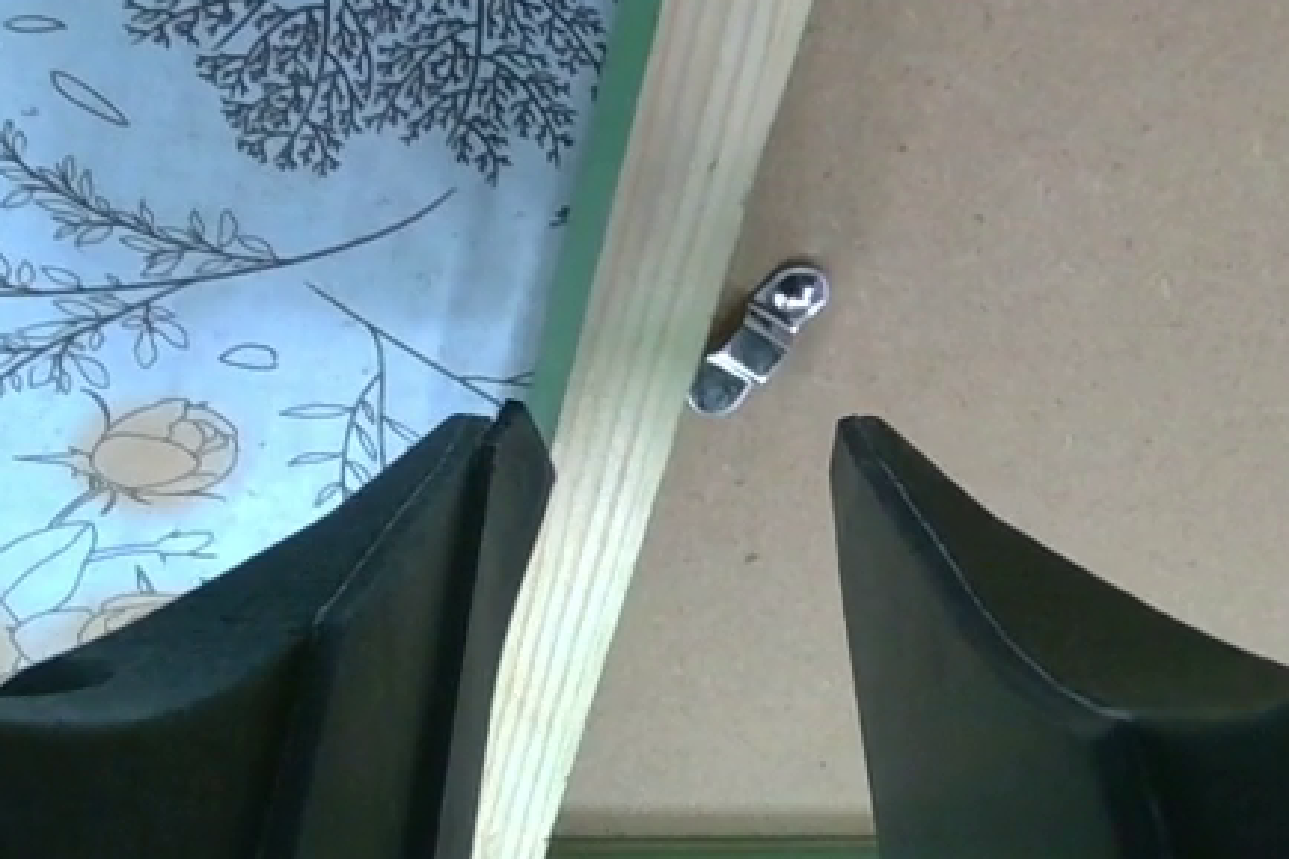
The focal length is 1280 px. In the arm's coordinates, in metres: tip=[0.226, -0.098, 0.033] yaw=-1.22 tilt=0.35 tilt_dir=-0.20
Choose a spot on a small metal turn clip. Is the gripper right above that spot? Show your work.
Small metal turn clip: pixel (758, 334)
Spot straight below the gripper: (662, 396)
Offset right in the picture ≈ 0.014 m
Offset up in the picture ≈ 0.000 m
Picture right, in the arm's axes = (cos(yaw), sin(yaw)) = (cos(-1.22), sin(-1.22)) = (0.344, -0.939)
Picture up, in the arm's axes = (-sin(yaw), cos(yaw)) = (0.939, 0.344)
Move = offset right × picture right + offset up × picture up = 0.014 × (0.344, -0.939) + 0.000 × (0.939, 0.344) = (0.005, -0.013) m
New position = tip + move = (0.226, -0.098) + (0.005, -0.013) = (0.231, -0.111) m
Distance to move = √(0.005² + (-0.013)²) = 0.014 m
Lined up (within 0.02 m)? 0.014 < 0.02, so yes
